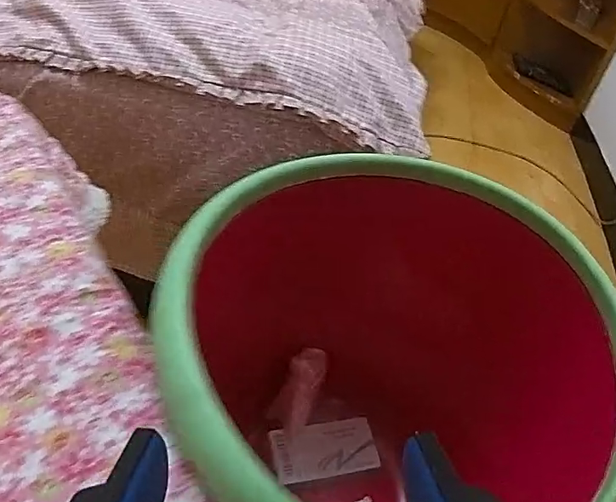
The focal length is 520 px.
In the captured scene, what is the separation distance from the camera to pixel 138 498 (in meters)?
0.09

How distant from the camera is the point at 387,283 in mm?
359

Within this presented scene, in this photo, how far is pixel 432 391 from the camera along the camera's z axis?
0.40 m

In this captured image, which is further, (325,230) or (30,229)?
(325,230)

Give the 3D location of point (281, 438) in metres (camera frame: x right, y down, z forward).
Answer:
(-0.022, 0.153, 0.410)

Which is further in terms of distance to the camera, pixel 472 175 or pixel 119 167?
pixel 119 167

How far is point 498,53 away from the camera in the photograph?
230.3 cm

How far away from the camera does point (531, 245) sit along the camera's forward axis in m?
0.30

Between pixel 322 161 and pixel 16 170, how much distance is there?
0.18 meters

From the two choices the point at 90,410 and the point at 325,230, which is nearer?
the point at 90,410

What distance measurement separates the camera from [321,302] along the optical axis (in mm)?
367

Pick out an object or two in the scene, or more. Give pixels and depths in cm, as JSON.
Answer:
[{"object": "floral table", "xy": [0, 271], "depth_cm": 20.9}]

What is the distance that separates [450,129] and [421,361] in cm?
148.9

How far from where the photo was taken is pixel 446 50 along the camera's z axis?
2.38 metres

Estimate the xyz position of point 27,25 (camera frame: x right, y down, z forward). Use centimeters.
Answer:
(-39.1, -33.2, 61.9)

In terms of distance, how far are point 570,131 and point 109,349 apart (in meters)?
2.31

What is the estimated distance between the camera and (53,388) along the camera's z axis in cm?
17.7

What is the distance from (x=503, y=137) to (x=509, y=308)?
5.543 ft
